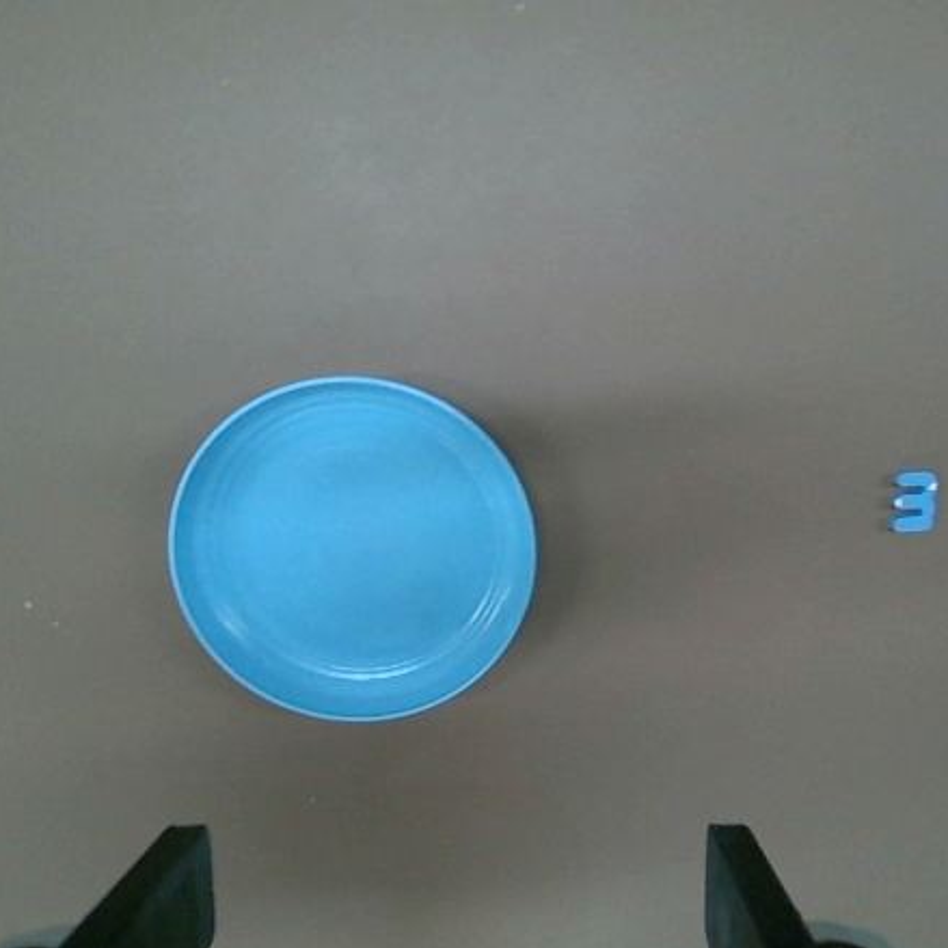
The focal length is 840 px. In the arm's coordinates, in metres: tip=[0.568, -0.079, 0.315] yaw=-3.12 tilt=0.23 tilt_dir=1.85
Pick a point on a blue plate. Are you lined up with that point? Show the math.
Blue plate: pixel (357, 538)
Going straight down, the gripper lands at: (460, 468)
Offset right in the picture: about -0.060 m
Offset up in the picture: about -0.039 m
Picture right, in the arm's axes = (cos(yaw), sin(yaw)) = (cos(-3.12), sin(-3.12)) = (-1.000, -0.022)
Picture up, in the arm's axes = (-sin(yaw), cos(yaw)) = (0.022, -1.000)
Move = offset right * picture right + offset up * picture up = -0.060 * (-1.000, -0.022) + (-0.039) * (0.022, -1.000) = (0.059, 0.040) m
Target = tip + move = (0.568, -0.079) + (0.059, 0.040) = (0.627, -0.039) m
Length of the move = sqrt(0.059^2 + 0.040^2) = 0.071 m
Lined up (within 0.02 m)? 0.071 >= 0.02, so no
